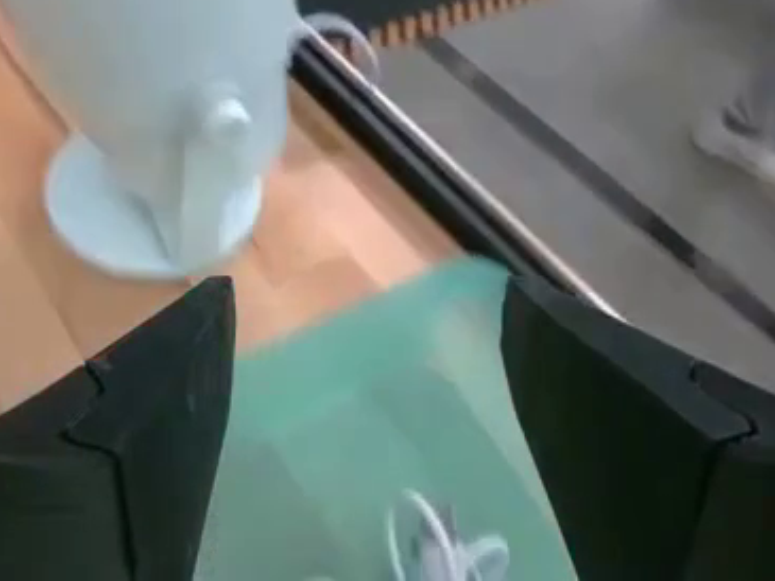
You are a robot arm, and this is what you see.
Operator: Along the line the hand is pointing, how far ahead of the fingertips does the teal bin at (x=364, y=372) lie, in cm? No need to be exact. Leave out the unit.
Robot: 16
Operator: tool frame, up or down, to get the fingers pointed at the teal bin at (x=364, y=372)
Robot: down
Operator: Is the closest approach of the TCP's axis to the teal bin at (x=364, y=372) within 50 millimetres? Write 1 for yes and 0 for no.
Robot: 0
